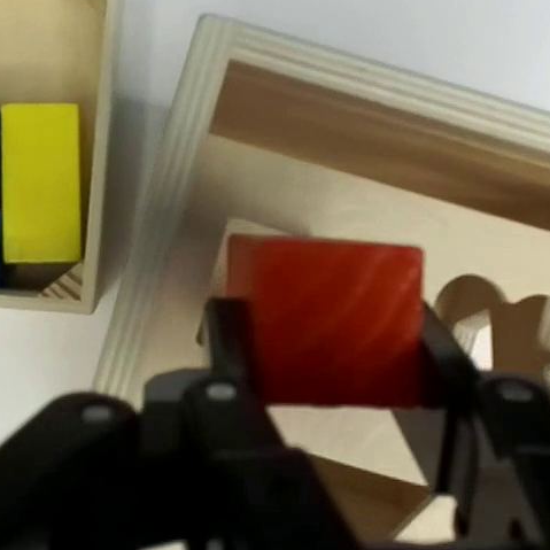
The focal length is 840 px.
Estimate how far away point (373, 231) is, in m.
0.22
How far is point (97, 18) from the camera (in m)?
0.34
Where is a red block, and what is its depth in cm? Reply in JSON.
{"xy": [330, 292], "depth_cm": 15.2}
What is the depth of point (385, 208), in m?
0.22
